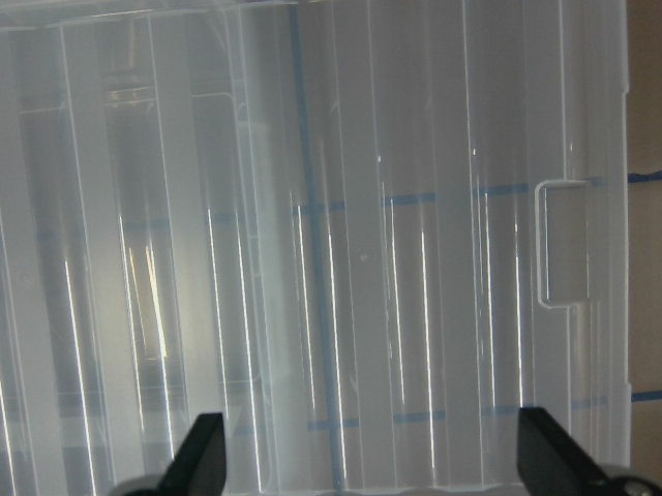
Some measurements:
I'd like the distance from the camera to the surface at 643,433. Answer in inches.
21.1 inches.
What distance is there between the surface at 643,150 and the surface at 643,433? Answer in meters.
0.314 meters.
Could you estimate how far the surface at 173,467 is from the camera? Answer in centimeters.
11.6 centimeters.
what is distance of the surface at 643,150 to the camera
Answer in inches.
20.0 inches.
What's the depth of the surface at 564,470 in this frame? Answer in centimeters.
11.6 centimeters.
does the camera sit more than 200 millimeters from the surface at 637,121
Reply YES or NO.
YES.
